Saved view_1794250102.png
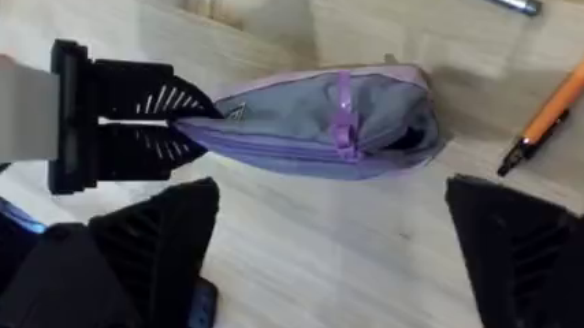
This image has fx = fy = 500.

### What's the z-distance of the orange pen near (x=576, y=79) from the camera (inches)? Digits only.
12.1

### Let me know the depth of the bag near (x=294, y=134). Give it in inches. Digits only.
13.1

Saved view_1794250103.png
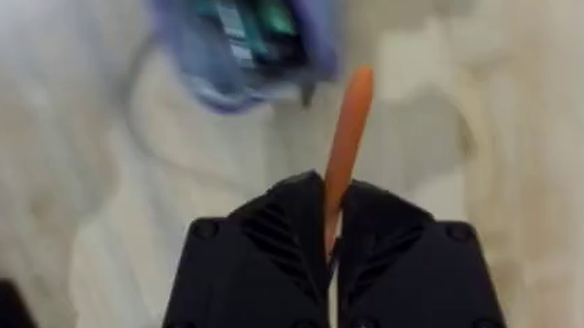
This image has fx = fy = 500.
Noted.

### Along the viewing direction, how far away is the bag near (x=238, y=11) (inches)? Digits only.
12.5

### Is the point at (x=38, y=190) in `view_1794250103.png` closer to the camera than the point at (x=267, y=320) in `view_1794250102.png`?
Yes.

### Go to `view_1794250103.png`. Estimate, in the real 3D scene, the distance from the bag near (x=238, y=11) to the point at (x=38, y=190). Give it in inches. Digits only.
8.5

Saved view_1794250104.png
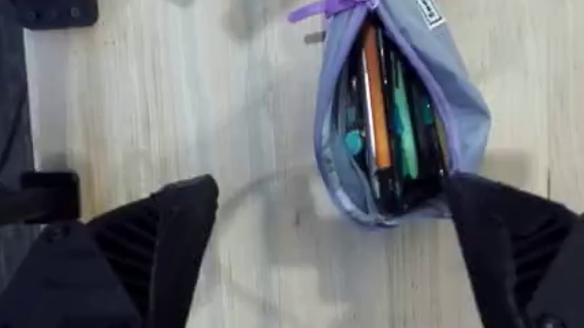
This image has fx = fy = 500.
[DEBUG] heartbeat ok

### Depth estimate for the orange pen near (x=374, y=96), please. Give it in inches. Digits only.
14.7

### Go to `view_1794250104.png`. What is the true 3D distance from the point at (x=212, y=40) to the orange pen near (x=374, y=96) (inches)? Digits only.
6.1

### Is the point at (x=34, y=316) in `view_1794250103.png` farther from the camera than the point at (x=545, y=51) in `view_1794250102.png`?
Yes.

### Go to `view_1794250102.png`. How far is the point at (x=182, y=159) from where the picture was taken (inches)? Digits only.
15.4

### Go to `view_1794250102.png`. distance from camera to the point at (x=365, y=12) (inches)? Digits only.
14.9

